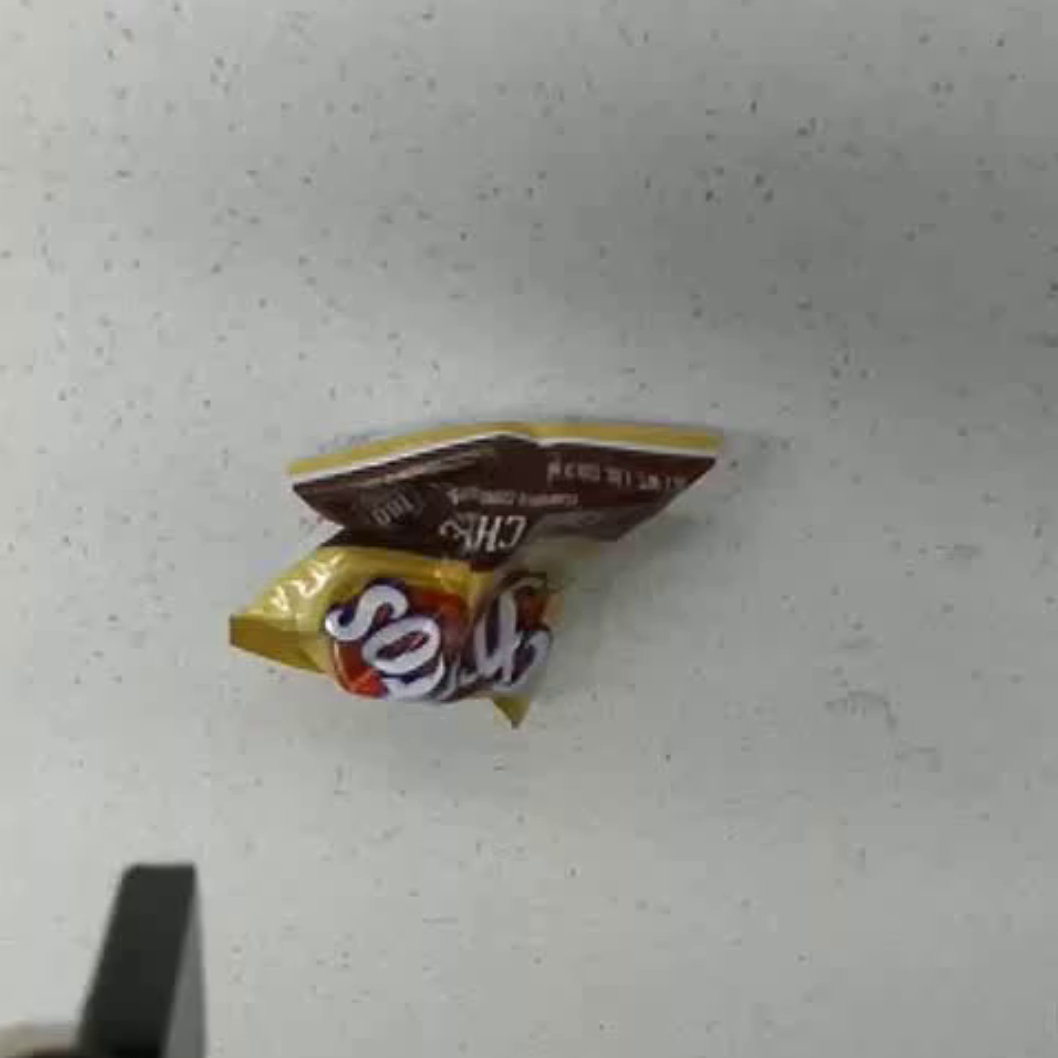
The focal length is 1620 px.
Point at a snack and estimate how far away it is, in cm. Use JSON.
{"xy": [419, 607], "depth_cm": 49.0}
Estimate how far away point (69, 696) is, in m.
0.571
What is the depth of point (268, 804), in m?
0.593
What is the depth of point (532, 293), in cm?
47.9
